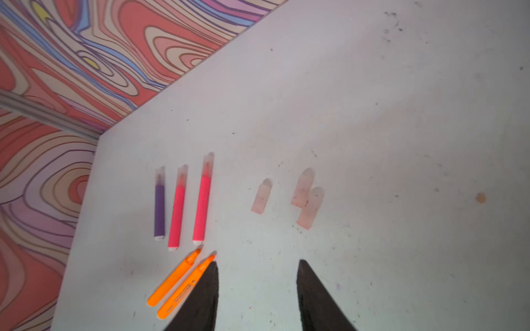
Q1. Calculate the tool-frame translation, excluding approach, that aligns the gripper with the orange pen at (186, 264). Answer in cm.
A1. 9.6 centimeters left, then 15.7 centimeters down

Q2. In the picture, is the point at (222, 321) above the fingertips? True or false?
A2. false

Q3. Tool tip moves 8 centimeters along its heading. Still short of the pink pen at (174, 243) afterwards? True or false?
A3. true

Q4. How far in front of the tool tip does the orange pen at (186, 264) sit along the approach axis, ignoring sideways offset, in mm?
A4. about 121 millimeters

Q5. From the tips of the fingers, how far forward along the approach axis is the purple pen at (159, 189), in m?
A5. about 0.244 meters

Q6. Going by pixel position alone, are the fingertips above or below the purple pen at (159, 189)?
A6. below

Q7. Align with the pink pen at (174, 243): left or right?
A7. left

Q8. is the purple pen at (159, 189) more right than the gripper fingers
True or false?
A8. false

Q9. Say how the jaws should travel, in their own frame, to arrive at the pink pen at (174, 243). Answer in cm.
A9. 12.7 centimeters left, then 15.3 centimeters down, then 15.4 centimeters forward

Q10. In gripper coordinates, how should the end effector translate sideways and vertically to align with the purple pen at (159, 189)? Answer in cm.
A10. 18.2 centimeters left, then 11.5 centimeters down

